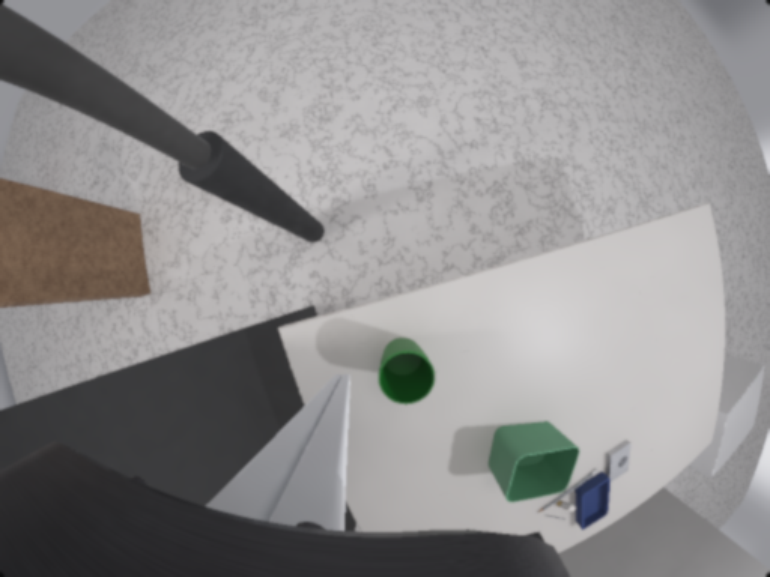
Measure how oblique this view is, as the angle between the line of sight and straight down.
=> 1°
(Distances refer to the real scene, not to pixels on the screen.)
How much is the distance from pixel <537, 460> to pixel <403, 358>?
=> 29.6 cm
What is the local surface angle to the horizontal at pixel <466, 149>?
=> 0°
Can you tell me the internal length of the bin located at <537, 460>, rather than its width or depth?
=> 9.9 cm
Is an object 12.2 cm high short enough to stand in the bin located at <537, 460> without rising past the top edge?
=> nope
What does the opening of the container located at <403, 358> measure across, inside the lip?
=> 5.5 cm
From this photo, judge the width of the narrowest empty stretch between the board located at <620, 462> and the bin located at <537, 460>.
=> 15.5 cm
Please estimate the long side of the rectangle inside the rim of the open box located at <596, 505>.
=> 11.7 cm
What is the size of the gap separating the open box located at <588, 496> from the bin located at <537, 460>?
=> 13.5 cm
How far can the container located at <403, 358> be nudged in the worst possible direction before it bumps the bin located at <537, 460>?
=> 15.7 cm
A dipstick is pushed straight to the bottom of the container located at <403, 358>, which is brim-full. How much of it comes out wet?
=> 8.6 cm
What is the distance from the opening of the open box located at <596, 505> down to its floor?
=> 2.3 cm
